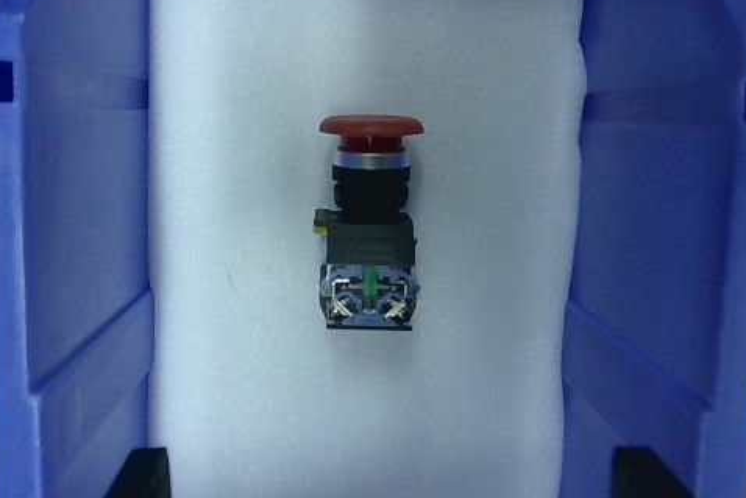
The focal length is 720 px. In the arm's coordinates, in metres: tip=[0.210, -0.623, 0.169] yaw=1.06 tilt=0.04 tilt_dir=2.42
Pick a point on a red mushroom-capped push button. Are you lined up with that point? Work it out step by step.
Red mushroom-capped push button: pixel (365, 133)
Where the gripper would land: (374, 338)
Gap right in the picture ≈ -0.003 m
Gap up in the picture ≈ 0.074 m
Picture right, in the arm's axes = (cos(yaw), sin(yaw)) = (cos(1.06), sin(1.06)) = (0.489, 0.872)
Picture up, in the arm's axes = (-sin(yaw), cos(yaw)) = (-0.872, 0.489)
Move = gap right × picture right + gap up × picture up = -0.003 × (0.489, 0.872) + 0.074 × (-0.872, 0.489) = (-0.066, 0.034) m
Goal = tip + move = (0.210, -0.623) + (-0.066, 0.034) = (0.144, -0.589) m
Length of the move = √((-0.066)² + 0.034²) = 0.074 m
Lined up (within 0.02 m)? 0.074 ≥ 0.02, so no
